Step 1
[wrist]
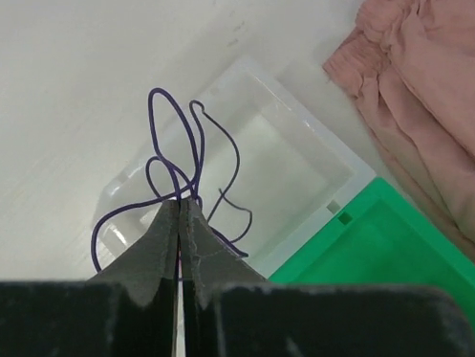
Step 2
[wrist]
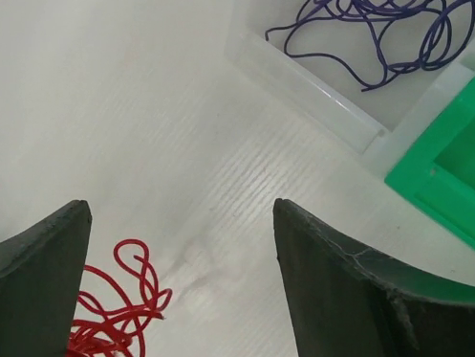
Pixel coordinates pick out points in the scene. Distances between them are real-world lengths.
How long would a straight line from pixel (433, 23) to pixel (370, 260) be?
~20.5 cm
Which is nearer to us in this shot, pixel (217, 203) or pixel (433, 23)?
pixel (433, 23)
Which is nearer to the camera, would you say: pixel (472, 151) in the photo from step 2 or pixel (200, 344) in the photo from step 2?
pixel (472, 151) in the photo from step 2
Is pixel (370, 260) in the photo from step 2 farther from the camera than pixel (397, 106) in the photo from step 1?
no
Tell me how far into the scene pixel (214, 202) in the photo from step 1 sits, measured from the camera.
~35.4 cm
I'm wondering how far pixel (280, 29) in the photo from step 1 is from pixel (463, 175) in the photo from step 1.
~18.6 cm
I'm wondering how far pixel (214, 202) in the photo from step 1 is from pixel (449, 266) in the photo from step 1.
~17.2 cm
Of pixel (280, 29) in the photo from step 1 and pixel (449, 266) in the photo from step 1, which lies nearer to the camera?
pixel (449, 266) in the photo from step 1
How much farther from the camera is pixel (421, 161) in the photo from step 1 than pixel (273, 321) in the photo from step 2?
5.3 cm
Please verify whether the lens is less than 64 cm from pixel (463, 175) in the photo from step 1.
yes
